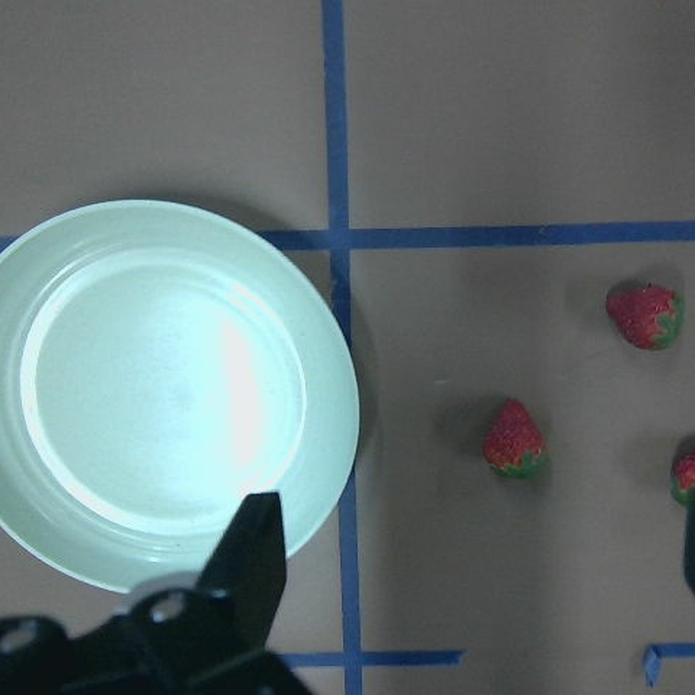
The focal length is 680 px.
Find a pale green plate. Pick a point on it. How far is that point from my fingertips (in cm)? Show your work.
Where the fingertips would meet: pixel (483, 508), depth ≈ 15.9 cm
Pale green plate: pixel (157, 372), depth ≈ 33.7 cm
Ahead = object depth − fingertip depth = 33.7 − 15.9 = 17.8 cm
Right of the fingertips ≈ -14.9 cm
Down from the fingertips ≈ -2.4 cm
Straight-line distance = √(ahead² + right² + down²) = √(17.8² + (-14.9)² + (-2.4)²) = 23.3 cm
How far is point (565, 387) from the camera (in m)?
0.348
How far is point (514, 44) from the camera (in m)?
0.310
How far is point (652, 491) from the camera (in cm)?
36.2
